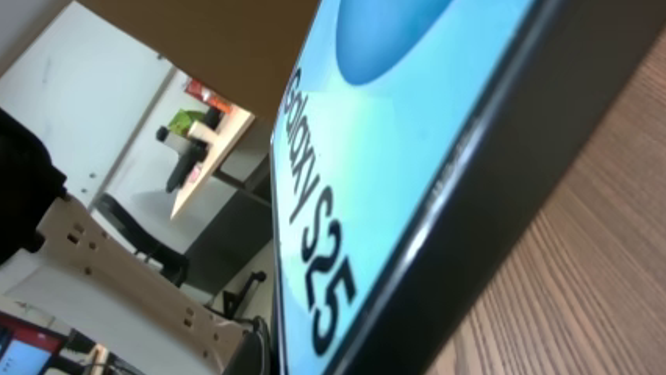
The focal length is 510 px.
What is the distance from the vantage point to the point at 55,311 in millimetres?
330

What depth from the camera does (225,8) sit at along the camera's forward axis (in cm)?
74.6

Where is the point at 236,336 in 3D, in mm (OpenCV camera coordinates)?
(-80, 123, 417)

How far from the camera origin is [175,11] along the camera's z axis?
73.8 cm

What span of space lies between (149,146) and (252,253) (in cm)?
100.3

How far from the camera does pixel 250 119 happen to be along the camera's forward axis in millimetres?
2160

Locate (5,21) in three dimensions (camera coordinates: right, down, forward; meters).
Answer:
(-0.154, -0.078, 0.222)

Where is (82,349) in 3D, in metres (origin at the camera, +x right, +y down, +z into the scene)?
(-0.861, 0.555, 1.679)

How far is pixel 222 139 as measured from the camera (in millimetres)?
2313

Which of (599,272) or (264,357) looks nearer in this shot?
(264,357)

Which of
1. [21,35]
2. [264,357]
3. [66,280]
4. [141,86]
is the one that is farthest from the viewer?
[141,86]

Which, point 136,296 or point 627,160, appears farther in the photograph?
point 627,160

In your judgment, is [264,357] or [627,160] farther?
[627,160]

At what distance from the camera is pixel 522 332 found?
0.41 m

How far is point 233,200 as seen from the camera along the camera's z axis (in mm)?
3080

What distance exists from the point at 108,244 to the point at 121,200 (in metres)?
2.91

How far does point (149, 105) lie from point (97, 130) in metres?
0.35

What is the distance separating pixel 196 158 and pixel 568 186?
2.22m

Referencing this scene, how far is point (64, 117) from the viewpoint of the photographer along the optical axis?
106.44 inches

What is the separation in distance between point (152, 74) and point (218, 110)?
0.48m

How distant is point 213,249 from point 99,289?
307.7cm

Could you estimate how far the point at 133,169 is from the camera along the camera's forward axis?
292.1 cm

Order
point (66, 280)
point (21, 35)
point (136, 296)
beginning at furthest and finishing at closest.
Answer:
point (136, 296)
point (66, 280)
point (21, 35)
